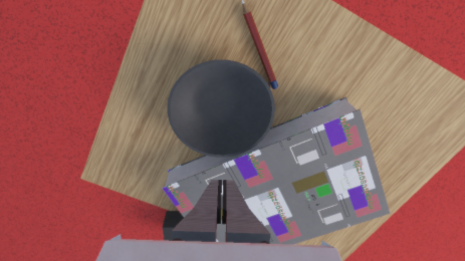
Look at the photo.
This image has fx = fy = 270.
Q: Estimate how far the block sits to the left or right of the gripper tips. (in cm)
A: Left: 6.9 cm
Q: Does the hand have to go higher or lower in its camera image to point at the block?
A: Down
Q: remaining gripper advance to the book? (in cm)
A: 11.3 cm
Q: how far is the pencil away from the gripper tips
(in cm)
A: 15.3 cm
